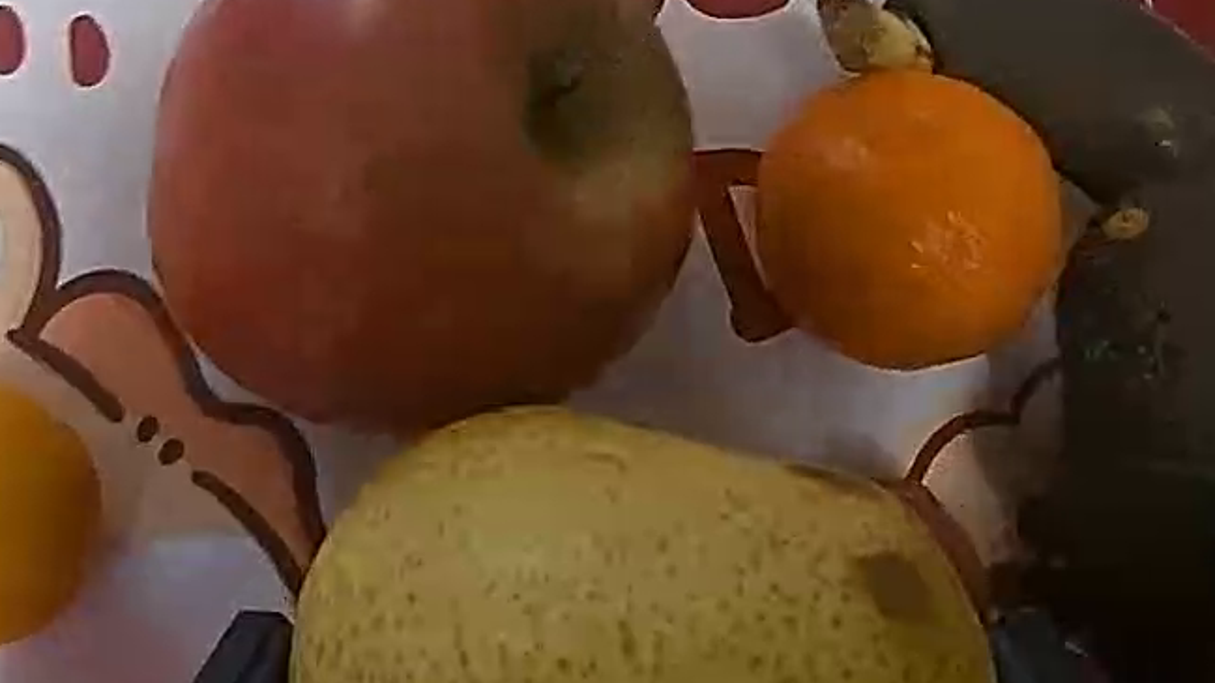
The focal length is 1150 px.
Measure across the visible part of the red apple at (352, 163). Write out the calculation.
Real size ≈ 5.8 cm
Edge pixels: (154, 163), (691, 163)
Size in pixels = 691 - 154 = 537 px
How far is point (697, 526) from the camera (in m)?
0.089
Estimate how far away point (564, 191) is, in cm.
11.2
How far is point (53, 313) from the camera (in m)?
0.147
